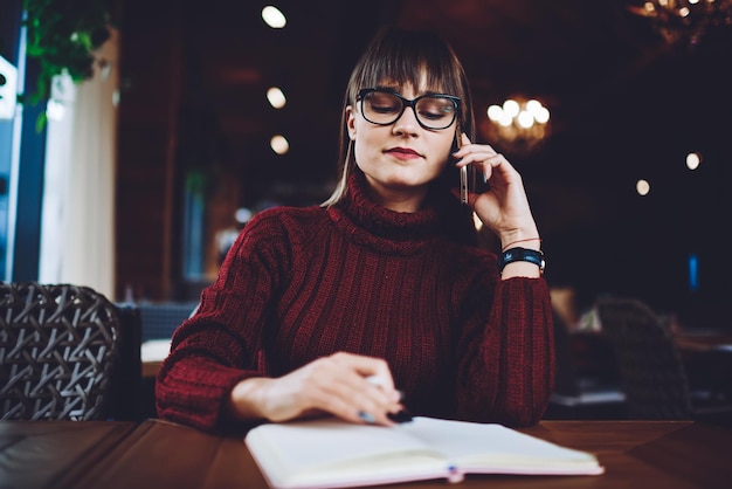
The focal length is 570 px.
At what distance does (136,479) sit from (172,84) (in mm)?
4946

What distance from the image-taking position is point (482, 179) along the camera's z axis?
1.34 m

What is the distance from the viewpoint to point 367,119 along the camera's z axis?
1170 mm

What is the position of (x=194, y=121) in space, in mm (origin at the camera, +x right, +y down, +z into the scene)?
(-2120, -1526, 7016)

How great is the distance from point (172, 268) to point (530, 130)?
13.0 feet

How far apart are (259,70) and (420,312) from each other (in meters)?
6.73

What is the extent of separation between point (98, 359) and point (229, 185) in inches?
517

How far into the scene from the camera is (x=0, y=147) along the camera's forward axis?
2.90 m

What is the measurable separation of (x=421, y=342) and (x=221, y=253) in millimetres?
8941

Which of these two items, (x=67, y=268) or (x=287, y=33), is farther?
(x=287, y=33)

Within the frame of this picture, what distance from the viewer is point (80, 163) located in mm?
3650

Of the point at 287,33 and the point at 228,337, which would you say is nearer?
the point at 228,337

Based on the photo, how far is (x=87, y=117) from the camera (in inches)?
148

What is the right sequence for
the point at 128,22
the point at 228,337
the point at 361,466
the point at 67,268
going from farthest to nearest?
the point at 128,22 → the point at 67,268 → the point at 228,337 → the point at 361,466

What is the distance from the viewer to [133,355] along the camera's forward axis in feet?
4.33

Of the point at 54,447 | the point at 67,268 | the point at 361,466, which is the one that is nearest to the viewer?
the point at 361,466

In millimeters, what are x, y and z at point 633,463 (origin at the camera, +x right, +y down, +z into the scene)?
(354, 291, 752)

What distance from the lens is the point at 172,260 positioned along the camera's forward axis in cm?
568

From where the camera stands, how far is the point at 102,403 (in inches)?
47.2

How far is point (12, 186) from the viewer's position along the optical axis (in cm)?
287

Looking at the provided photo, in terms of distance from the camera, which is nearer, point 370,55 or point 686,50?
point 370,55

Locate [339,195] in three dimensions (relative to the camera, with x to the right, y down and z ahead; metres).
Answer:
(-0.06, -0.12, 1.34)

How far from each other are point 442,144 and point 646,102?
8.11 meters
